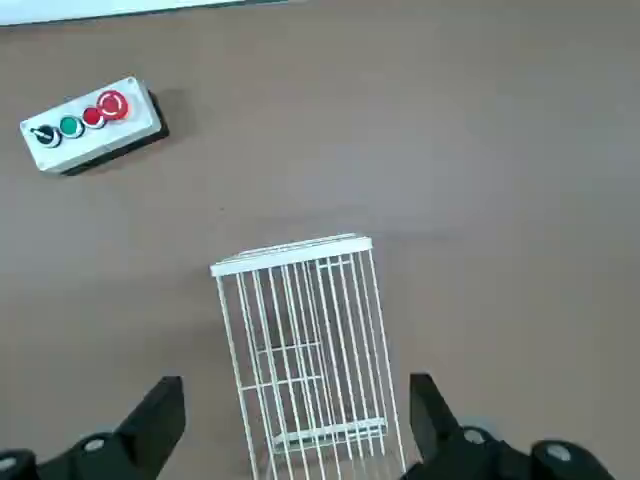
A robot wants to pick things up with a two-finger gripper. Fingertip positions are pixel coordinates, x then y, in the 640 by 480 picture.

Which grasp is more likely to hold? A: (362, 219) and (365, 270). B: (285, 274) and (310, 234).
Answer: B

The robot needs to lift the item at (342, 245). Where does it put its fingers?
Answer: [[290, 238], [296, 270]]

